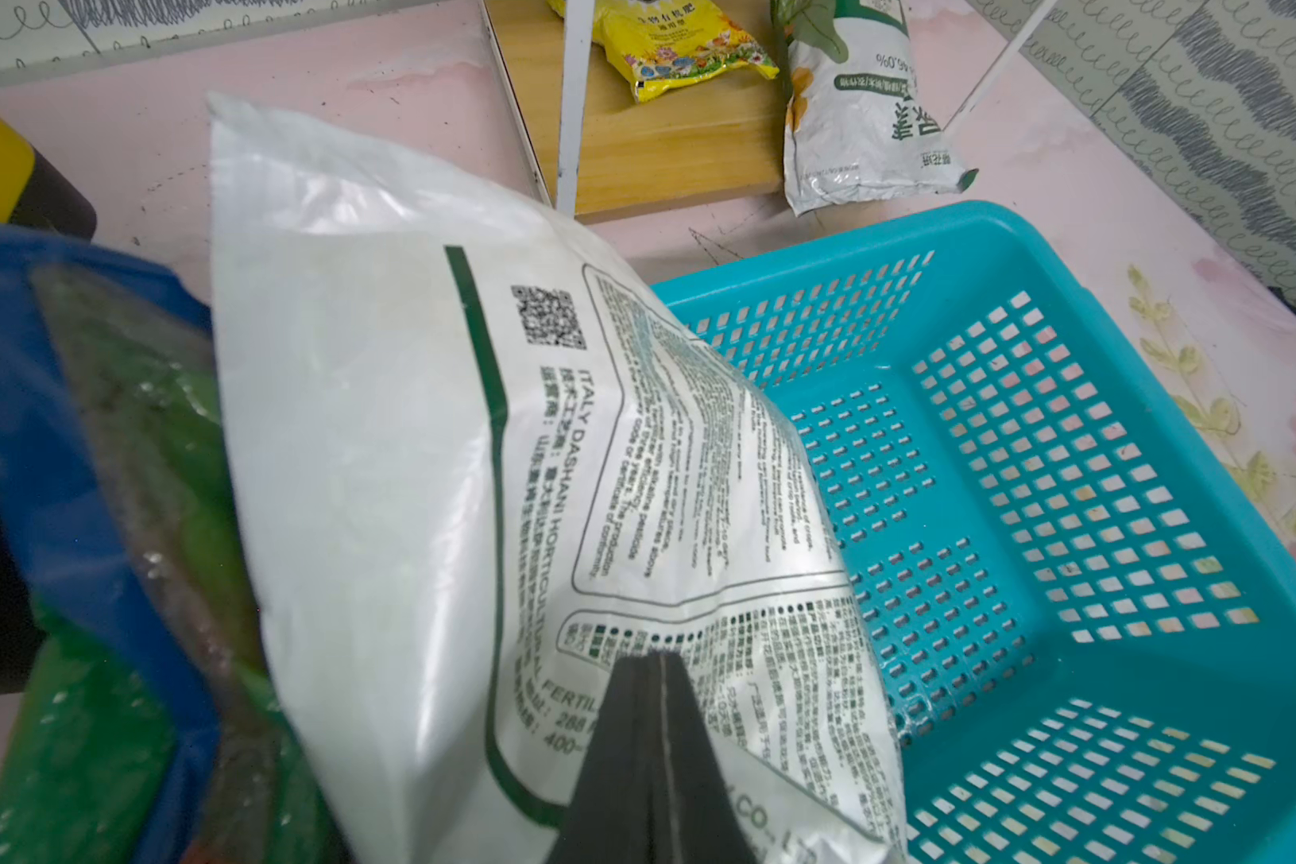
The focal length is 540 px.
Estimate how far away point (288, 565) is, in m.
0.085
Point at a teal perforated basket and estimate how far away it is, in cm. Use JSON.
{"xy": [1135, 698], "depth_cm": 25.6}
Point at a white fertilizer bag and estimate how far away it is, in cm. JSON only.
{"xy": [526, 492], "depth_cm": 10.0}
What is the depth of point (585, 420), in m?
0.108
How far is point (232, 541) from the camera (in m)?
0.086
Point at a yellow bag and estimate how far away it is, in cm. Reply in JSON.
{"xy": [669, 39], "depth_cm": 35.5}
